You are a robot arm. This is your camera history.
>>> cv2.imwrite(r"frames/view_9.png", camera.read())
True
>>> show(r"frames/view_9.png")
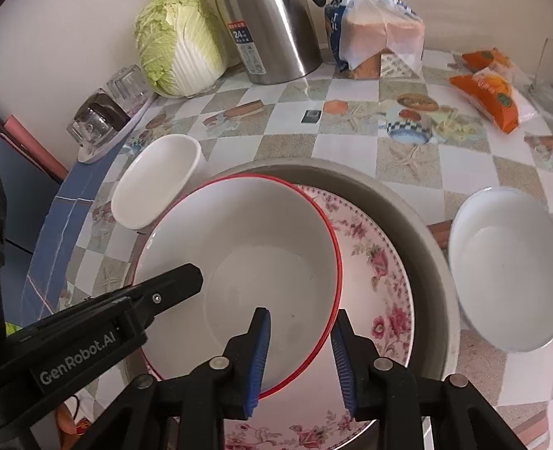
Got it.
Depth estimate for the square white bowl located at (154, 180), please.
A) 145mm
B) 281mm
B
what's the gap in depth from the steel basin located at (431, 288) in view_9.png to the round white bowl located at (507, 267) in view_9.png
23mm
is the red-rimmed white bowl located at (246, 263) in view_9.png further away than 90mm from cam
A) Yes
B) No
A
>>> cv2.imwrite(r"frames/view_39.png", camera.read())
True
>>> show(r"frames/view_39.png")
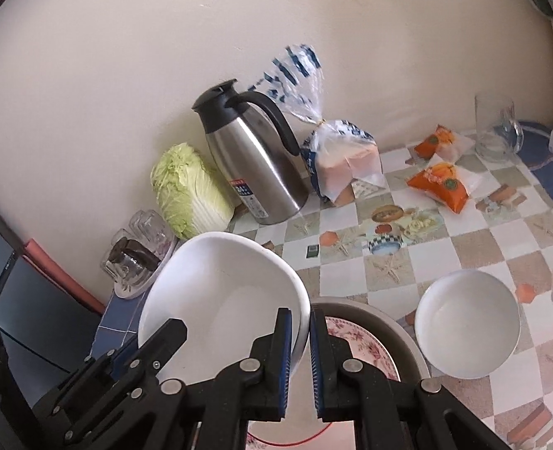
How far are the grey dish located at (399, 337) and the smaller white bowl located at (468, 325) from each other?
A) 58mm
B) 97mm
B
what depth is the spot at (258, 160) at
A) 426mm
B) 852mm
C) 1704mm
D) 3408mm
A
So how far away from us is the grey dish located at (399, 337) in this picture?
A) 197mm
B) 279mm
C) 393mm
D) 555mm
A
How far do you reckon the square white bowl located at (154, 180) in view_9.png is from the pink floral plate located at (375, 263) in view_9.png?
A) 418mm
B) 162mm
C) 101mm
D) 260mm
D
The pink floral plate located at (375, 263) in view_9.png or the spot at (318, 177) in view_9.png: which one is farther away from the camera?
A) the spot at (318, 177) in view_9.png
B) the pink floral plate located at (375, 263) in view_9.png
A
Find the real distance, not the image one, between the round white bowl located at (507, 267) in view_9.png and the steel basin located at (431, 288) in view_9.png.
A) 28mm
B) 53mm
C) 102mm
C
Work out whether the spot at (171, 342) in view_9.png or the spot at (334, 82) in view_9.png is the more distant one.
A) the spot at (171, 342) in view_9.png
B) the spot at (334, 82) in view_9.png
B
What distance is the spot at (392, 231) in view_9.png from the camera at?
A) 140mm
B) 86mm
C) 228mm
A
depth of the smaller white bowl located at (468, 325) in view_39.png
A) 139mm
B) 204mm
B
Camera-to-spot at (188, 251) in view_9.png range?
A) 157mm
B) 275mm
A
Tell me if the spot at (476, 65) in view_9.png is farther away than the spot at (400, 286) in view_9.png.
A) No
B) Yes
B
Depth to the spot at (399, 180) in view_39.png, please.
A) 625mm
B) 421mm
B
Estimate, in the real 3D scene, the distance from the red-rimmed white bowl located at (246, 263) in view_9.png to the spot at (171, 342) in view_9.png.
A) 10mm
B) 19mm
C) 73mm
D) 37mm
C
